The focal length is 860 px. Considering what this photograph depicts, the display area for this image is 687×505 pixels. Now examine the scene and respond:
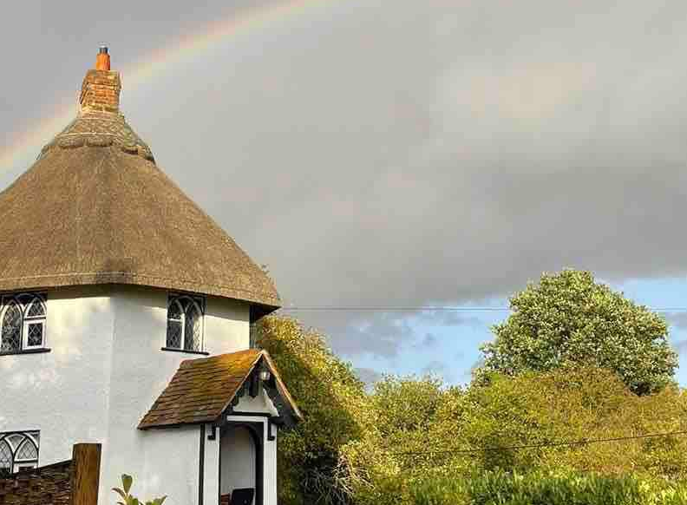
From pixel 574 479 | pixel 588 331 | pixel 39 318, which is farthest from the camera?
pixel 588 331

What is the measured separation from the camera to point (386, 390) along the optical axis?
36376mm

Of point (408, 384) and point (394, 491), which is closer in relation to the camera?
point (394, 491)

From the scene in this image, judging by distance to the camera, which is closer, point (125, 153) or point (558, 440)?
point (125, 153)

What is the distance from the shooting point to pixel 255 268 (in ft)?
69.3

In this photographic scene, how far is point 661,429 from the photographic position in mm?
29338

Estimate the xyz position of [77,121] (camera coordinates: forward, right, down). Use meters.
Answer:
(23.00, -6.93, -3.41)

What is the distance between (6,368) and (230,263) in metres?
5.23

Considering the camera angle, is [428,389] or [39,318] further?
[428,389]

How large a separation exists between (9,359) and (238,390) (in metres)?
4.84

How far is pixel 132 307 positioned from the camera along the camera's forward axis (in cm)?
1813

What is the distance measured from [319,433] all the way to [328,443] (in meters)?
0.38

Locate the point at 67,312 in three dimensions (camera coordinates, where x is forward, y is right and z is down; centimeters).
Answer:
(1809, -565, 124)

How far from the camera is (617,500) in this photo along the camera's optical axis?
13826 mm

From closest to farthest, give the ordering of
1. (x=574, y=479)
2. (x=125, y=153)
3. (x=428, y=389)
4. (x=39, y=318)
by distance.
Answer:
(x=574, y=479)
(x=39, y=318)
(x=125, y=153)
(x=428, y=389)

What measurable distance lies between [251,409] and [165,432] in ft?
5.97

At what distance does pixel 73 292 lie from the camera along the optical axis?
59.5 ft

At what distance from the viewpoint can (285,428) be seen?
19259 millimetres

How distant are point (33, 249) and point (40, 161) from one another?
183 inches

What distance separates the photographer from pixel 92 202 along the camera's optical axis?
64.2 feet

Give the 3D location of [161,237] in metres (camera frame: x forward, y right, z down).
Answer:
(19.22, -3.98, -0.33)

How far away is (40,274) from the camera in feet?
58.9

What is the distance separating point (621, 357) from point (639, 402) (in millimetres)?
11248
